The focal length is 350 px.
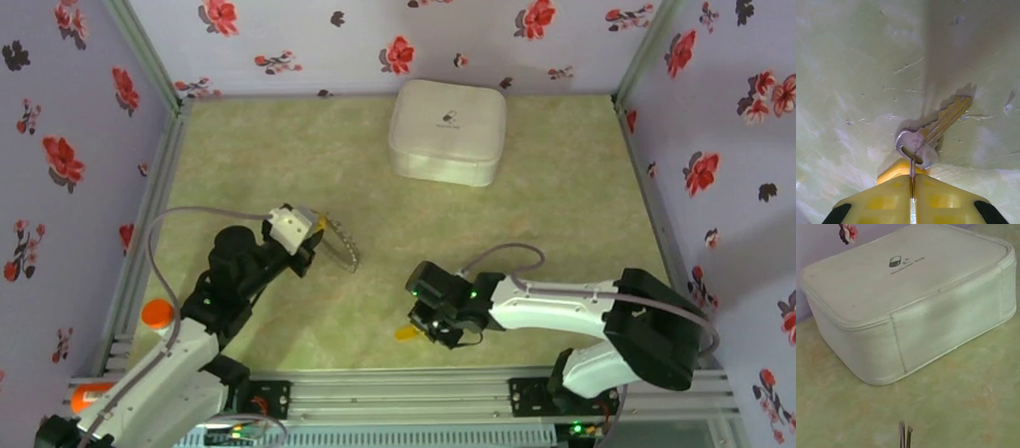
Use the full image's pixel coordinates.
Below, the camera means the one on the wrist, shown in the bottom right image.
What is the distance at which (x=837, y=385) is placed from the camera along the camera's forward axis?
1.446 feet

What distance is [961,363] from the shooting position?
1.421 ft

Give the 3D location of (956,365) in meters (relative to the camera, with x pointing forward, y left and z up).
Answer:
(0.432, -0.060, -0.037)

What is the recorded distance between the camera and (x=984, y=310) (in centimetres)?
44.9

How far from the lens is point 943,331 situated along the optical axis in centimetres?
42.8

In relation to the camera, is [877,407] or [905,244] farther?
[905,244]

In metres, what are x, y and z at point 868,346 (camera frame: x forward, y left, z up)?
(0.390, 0.044, -0.012)

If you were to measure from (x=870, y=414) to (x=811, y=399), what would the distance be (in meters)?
0.088

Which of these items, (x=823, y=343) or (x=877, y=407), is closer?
(x=877, y=407)

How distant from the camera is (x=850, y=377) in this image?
0.449 meters

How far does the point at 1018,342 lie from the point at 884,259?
21.7 cm

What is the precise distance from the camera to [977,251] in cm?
46.9

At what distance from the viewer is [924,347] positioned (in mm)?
424

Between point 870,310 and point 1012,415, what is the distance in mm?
190

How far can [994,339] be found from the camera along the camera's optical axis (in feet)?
1.508

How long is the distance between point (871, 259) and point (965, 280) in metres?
0.158

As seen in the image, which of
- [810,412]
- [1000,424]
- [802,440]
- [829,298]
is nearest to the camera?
[1000,424]

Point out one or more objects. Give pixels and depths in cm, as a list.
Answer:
- white rounded square box (907, 296): 40.7 cm
